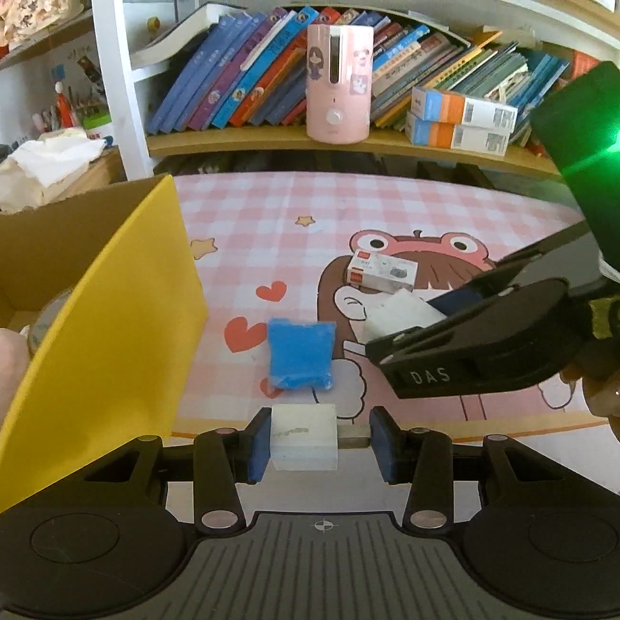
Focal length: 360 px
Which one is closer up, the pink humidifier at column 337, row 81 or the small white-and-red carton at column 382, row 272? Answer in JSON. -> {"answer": "small white-and-red carton"}
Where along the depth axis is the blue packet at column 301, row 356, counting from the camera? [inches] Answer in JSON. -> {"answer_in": 9.1}
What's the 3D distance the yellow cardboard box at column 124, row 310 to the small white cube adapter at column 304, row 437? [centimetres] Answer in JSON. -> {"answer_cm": 10.0}
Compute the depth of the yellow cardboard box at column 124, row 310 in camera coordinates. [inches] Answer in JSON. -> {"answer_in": 5.8}
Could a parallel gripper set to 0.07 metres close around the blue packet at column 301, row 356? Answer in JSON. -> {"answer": true}
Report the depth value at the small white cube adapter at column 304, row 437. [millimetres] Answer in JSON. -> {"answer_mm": 135}
